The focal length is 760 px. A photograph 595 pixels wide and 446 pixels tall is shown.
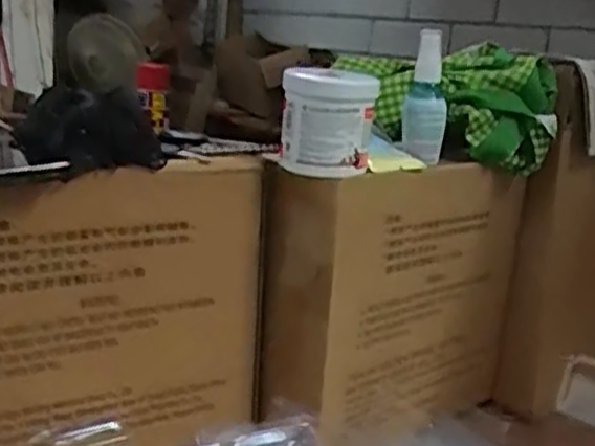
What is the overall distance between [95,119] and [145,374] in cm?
22.0

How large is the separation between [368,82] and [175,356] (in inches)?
11.02

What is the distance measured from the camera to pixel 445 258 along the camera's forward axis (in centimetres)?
72.3

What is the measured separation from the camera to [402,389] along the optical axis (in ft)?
2.395

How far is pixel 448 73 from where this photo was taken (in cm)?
73.5

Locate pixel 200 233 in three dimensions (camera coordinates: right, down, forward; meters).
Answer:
(-0.079, 0.009, 0.624)

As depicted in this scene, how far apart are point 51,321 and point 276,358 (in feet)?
0.655

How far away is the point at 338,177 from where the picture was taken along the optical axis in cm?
62.2

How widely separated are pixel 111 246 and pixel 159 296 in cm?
6.1

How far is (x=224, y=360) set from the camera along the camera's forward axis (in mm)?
670

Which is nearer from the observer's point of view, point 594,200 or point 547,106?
point 547,106

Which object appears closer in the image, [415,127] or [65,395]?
[65,395]

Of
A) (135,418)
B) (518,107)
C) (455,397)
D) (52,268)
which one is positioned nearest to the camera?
(52,268)

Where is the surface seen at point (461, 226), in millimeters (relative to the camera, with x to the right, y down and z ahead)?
(160, 4, 734)

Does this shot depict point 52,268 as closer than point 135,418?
Yes

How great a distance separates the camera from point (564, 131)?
0.767 meters

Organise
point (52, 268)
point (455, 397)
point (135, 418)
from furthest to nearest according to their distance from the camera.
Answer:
point (455, 397), point (135, 418), point (52, 268)

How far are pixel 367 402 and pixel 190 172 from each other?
0.884ft

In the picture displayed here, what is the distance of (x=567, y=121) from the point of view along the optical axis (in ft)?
2.510

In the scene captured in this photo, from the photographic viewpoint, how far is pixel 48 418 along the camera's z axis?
594 mm

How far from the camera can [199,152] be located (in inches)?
24.56

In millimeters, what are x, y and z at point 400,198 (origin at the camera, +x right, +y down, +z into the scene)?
(91, -22, 662)

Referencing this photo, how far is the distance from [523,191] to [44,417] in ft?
1.662
